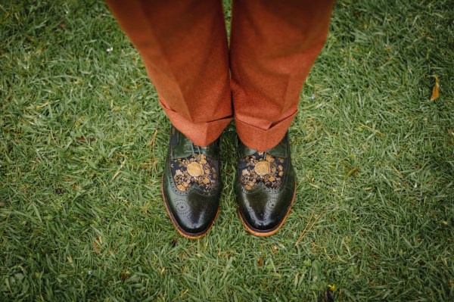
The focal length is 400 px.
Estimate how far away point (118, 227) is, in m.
0.778
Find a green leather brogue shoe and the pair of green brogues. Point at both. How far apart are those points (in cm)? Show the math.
Green leather brogue shoe: pixel (191, 185), depth ≈ 73.4 cm
Pair of green brogues: pixel (206, 186), depth ≈ 73.6 cm
Gap across the image ≈ 2.6 cm
Depth gap = 73.6 - 73.4 = 0.2 cm
Distance = √(gap across the image² + depth gap²) = √(2.6² + 0.2²) = 2.6 cm
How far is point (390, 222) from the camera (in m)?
0.780
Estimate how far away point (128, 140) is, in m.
0.843
